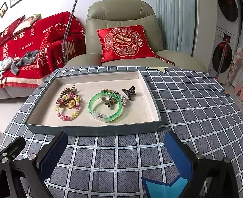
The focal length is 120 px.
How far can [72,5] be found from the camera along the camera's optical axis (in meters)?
1.109

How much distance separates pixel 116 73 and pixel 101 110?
146 millimetres

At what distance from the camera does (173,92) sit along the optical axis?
1.044ft

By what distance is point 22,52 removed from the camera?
3.724ft

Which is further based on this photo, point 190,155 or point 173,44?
point 173,44

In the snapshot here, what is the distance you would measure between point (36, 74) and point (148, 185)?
1101 mm

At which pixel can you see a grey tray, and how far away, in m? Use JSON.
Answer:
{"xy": [92, 131], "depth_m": 0.198}

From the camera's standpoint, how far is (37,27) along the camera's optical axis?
40.90 inches

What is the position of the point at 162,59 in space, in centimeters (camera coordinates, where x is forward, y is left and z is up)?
(73.6, -29.1, 27.3)

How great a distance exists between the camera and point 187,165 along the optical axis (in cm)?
6.3

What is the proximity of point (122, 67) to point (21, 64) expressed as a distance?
3.860 ft

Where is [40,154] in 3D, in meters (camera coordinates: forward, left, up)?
(0.062, 0.059, -0.041)

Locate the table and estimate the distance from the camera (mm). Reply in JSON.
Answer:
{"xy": [202, 102], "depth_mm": 280}

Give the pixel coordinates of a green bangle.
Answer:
[106, 107]

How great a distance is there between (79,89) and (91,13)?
3.318 ft

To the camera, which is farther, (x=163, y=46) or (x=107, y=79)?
(x=163, y=46)

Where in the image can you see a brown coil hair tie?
[65,94]

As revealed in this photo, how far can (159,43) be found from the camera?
39.97 inches

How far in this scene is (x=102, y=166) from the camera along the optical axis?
165 millimetres

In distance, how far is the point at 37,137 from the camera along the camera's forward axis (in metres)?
0.199

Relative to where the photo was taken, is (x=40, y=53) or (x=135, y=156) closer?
(x=135, y=156)
